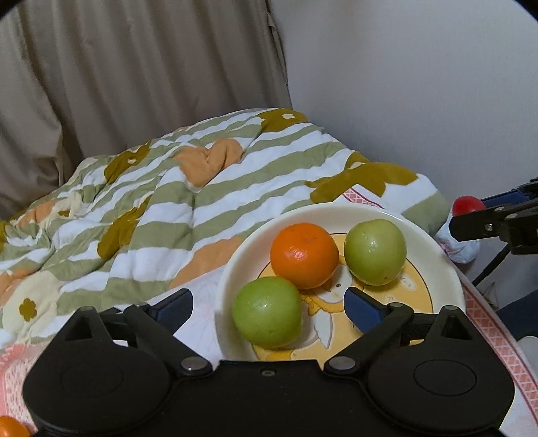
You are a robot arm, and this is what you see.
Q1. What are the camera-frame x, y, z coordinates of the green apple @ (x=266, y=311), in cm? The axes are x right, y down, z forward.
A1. (-0.2, 5.0, 15.8)

